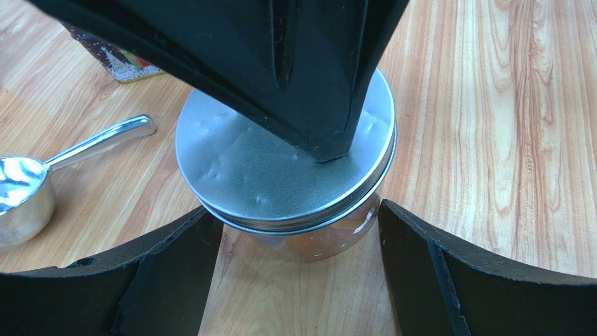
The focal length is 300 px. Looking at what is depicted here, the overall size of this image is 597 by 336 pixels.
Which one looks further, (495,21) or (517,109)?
(495,21)

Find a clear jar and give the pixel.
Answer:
[322,241]

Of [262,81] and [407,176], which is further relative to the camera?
[407,176]

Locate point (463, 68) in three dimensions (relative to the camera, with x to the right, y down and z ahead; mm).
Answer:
(101, -64, 189)

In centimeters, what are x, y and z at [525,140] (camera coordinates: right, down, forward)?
(11.8, -1.6, 15.8)

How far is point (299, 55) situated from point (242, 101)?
0.02 meters

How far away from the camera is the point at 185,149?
106 millimetres

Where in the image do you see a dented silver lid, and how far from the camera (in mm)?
[267,168], 98 mm

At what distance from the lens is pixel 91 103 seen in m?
0.24

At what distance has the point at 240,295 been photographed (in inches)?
5.79

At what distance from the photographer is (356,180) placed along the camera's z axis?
3.62 inches

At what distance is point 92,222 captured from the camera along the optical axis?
0.18 metres

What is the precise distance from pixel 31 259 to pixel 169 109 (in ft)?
0.41

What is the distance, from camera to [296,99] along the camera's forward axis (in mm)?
73

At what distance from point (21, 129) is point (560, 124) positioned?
1.222 ft

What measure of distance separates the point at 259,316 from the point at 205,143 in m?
0.09

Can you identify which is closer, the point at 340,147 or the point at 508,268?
the point at 508,268

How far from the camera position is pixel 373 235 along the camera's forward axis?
0.15 m

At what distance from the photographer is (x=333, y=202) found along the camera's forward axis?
90 millimetres
